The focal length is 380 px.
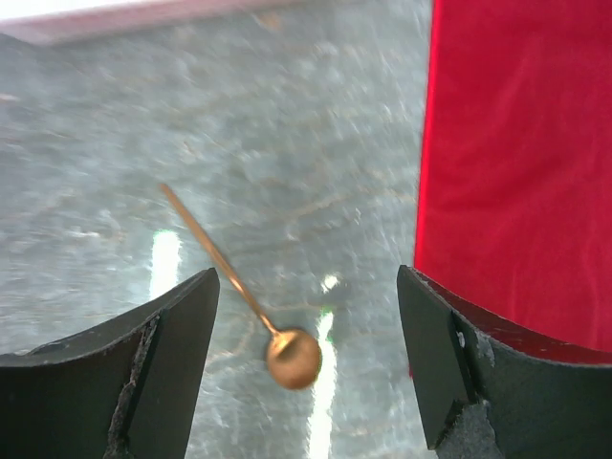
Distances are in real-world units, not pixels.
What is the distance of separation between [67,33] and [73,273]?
0.188 metres

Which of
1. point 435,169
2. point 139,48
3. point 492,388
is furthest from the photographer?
point 435,169

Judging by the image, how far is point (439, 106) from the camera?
14.94 inches

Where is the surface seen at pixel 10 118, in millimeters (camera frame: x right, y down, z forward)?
(-235, -88, 290)

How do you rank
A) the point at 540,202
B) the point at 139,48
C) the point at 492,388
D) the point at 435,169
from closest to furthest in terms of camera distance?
the point at 492,388 < the point at 139,48 < the point at 435,169 < the point at 540,202

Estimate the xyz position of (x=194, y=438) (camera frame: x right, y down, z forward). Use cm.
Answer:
(-10.0, 17.8, 31.8)

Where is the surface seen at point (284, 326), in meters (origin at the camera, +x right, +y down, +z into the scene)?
(-0.024, 0.086, 0.339)

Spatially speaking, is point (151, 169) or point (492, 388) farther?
point (151, 169)

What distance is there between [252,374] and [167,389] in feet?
0.819

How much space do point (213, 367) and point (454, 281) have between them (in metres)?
0.247

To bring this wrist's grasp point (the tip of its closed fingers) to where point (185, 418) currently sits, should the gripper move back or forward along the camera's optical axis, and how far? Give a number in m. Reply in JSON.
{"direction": "back", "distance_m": 0.039}

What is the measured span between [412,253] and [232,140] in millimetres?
203

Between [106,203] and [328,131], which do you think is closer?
[106,203]

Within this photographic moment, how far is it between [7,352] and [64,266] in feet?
0.249

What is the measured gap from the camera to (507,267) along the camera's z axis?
0.396 meters

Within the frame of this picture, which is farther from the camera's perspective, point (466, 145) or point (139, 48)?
point (466, 145)

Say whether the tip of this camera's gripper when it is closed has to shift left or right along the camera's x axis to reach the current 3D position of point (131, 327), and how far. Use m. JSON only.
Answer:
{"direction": "left", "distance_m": 0.041}

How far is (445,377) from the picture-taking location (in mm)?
97

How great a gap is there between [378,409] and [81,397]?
13.64 inches

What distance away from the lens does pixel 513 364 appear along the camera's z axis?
64 millimetres

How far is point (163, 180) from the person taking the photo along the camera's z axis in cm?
31.6

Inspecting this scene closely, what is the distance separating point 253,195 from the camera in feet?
1.097

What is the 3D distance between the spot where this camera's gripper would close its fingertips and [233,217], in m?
0.195

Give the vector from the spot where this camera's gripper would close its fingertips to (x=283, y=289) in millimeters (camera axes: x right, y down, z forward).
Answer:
(-23, 34, 190)

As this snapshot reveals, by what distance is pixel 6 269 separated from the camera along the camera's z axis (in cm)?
28.7

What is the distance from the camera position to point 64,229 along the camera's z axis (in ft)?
0.976

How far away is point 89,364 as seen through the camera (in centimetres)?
6.4
